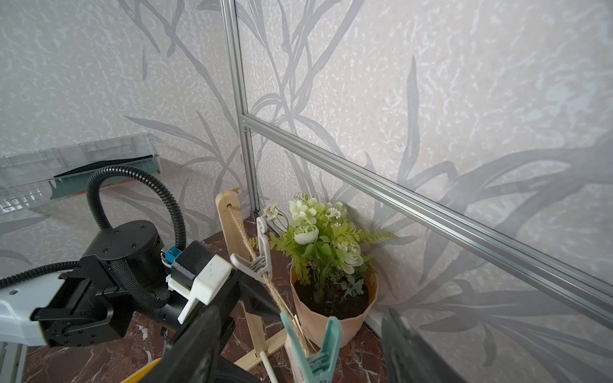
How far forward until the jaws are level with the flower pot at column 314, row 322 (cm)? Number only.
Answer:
23.2
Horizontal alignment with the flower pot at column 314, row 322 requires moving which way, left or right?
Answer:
right
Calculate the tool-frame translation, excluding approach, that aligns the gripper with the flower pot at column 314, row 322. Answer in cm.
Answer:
right: 2.8, then down: 34.5
